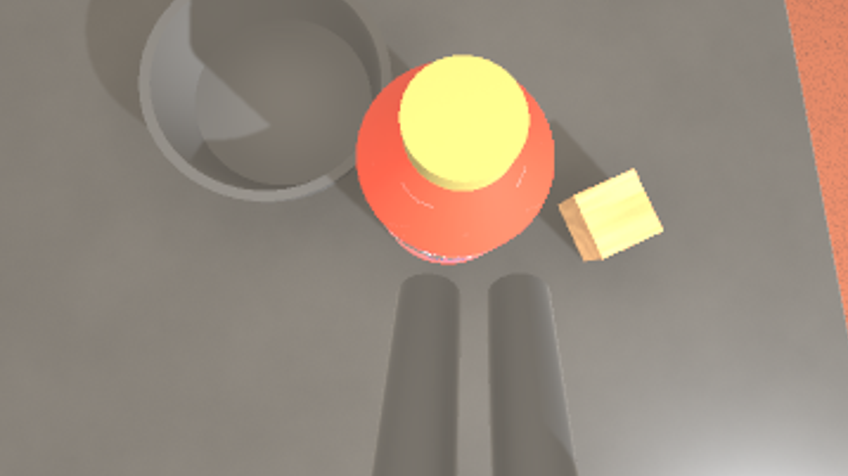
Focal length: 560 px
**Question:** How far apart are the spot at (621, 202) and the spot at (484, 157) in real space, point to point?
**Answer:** About 5 inches

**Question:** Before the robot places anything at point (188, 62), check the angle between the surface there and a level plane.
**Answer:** About 70°

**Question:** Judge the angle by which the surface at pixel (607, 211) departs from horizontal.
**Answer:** About 0°

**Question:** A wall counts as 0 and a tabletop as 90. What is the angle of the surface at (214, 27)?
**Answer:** About 19°

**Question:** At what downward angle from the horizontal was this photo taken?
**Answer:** About 86°

